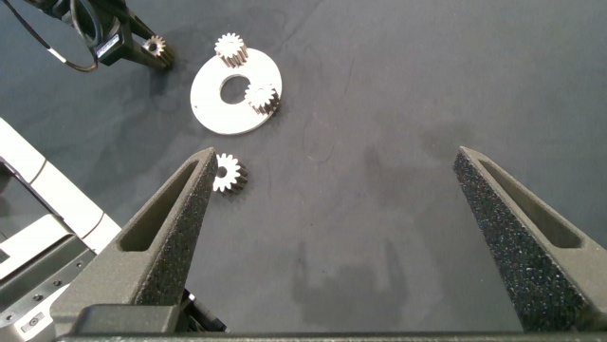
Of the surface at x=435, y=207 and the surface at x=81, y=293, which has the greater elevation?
surface at x=81, y=293
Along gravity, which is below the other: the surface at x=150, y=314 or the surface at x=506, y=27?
surface at x=506, y=27
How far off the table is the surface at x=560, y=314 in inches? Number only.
12.1
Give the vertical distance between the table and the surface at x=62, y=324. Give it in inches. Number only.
13.0
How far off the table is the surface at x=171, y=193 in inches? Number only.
11.9
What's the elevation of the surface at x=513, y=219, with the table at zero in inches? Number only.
11.7
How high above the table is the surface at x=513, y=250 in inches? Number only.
11.6
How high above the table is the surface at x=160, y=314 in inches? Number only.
13.0
